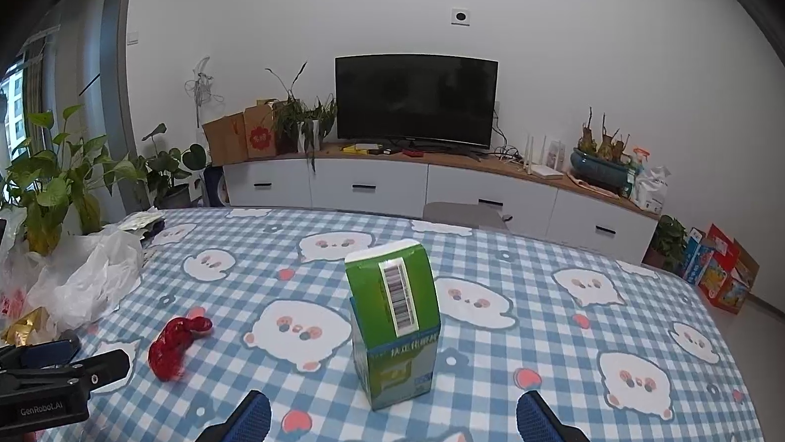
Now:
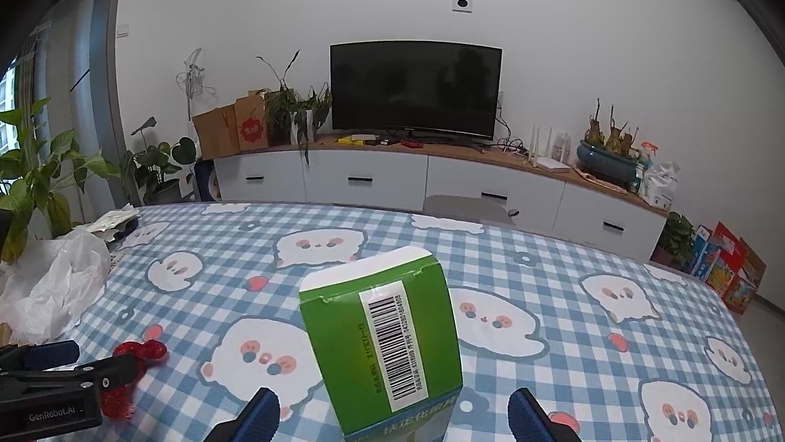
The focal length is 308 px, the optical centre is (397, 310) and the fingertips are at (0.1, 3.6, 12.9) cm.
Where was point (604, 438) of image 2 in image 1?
[563, 391]
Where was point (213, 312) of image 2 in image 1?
[250, 296]
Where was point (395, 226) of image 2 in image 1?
[398, 230]
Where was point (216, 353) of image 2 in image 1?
[256, 326]
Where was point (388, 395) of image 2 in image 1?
[394, 325]
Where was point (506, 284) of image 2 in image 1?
[487, 276]
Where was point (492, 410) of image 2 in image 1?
[471, 365]
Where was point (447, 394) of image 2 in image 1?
[431, 330]
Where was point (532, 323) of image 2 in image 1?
[506, 304]
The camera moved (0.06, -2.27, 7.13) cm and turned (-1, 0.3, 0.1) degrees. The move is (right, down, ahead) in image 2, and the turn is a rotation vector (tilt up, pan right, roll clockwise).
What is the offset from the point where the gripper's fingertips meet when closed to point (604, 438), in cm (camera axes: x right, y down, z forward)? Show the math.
In image 1: (563, 391)
Lens distortion: too large to triangulate
Depth by eye ≈ 16.2 cm
Right of the camera ≈ 14.2 cm
Down from the camera ≈ 8.8 cm
From the fingertips = (right, down, depth) − fingertips = (14.2, 8.8, 16.2) − (0.1, 3.6, 12.9) = (14.1, 5.2, 3.3) cm
Is that point where the fingertips would close? no
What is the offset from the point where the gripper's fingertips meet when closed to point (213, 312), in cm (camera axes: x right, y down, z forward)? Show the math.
In image 1: (250, 296)
Lens distortion: too large to triangulate
Depth by eye ≈ 24.3 cm
Right of the camera ≈ -16.6 cm
Down from the camera ≈ 0.2 cm
From the fingertips = (right, down, depth) − fingertips = (-16.6, 0.2, 24.3) − (0.1, 3.6, 12.9) = (-16.7, -3.4, 11.4) cm
Is that point where the fingertips would close? no
